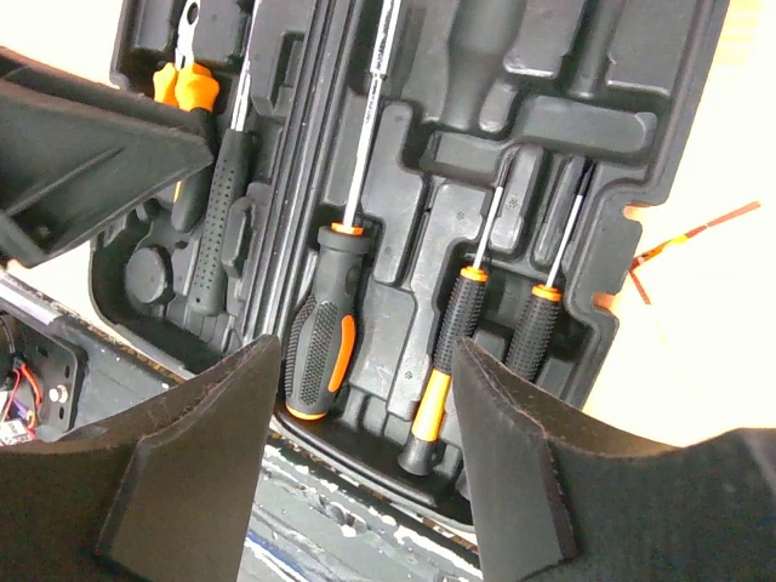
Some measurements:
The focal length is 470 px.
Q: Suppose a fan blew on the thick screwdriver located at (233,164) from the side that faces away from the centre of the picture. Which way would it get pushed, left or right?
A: right
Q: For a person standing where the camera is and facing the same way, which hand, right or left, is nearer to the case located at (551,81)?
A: right
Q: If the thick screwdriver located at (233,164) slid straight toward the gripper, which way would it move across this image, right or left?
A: right
